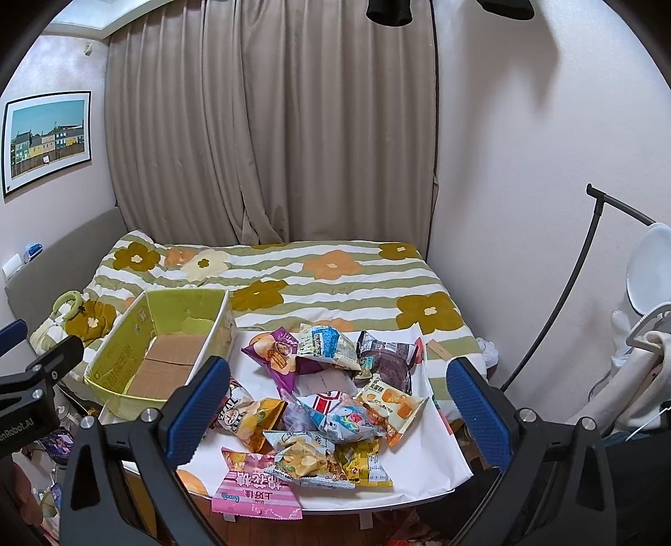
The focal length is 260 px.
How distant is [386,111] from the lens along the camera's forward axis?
129.5 centimetres

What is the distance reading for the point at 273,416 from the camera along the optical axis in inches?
14.39

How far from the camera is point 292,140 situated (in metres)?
1.369

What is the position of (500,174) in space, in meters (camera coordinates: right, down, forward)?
(0.689, -0.465, 0.835)

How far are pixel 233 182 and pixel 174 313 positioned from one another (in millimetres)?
1106

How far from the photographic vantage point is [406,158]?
1.439 meters

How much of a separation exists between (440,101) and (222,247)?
1.640 m

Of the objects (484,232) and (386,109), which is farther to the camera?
(386,109)

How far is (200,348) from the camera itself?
541 mm

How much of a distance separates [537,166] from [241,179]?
1.491 metres

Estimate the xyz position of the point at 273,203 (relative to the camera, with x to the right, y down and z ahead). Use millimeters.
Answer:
(-386, -518, 1516)

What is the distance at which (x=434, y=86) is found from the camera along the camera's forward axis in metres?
1.138

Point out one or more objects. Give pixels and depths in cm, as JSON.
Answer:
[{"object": "pink packet", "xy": [252, 492], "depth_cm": 25.7}, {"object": "purple bag", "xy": [272, 356], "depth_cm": 48.3}, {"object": "blue-and-white bag", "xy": [326, 342], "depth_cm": 48.8}, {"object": "green-and-white striped floral quilt", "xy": [335, 277], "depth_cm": 121.7}]

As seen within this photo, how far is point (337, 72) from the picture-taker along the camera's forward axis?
1.072 m

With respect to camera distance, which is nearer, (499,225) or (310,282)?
(499,225)

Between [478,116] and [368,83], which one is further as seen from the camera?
[368,83]

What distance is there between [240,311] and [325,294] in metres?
0.365

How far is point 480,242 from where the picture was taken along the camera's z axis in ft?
3.474
